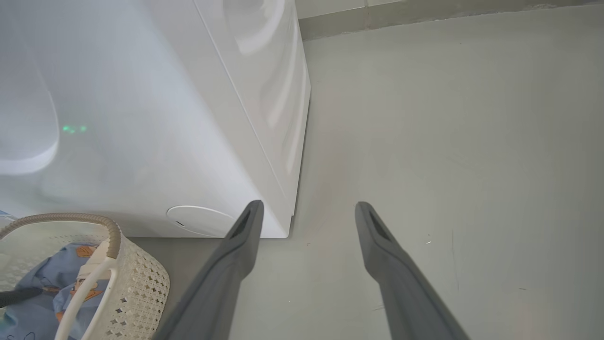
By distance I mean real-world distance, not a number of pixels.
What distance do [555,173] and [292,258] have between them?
41.7 cm

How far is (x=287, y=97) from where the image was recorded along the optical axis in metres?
0.38

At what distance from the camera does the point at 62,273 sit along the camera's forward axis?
315 millimetres

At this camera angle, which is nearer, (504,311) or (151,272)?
(504,311)

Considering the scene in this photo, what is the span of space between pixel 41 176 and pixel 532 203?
2.107ft

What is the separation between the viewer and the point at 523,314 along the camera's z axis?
24.4 cm

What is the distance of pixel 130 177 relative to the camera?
0.25m

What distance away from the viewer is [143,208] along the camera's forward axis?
0.30 m

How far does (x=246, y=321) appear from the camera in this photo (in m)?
0.31

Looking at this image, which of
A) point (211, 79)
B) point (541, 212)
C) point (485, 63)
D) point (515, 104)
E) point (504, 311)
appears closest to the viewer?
point (211, 79)

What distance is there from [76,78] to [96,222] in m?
0.24

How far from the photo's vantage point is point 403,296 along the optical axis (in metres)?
0.06

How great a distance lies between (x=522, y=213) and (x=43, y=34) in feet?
1.69

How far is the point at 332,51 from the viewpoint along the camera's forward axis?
715 millimetres

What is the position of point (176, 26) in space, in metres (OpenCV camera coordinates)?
(-0.075, -0.086, 0.139)

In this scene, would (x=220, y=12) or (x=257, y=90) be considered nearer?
(x=220, y=12)

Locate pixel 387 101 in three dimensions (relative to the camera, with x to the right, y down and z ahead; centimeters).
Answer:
(19.5, -14.9, 51.9)

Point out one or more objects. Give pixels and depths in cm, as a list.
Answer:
- washer [141,117]: 17.5 cm
